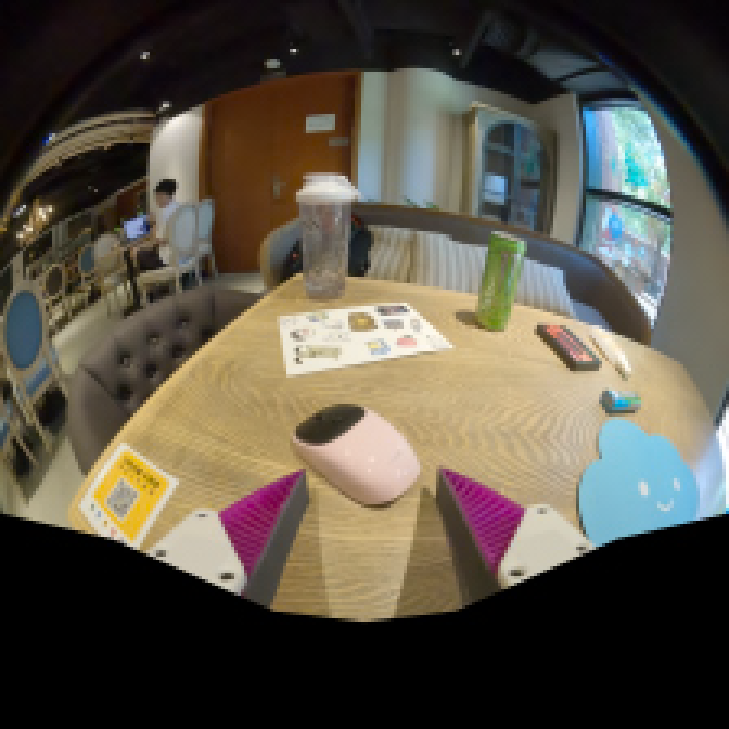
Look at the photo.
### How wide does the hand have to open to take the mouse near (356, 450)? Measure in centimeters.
6.2 centimetres

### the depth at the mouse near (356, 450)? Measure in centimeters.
19.7 centimetres

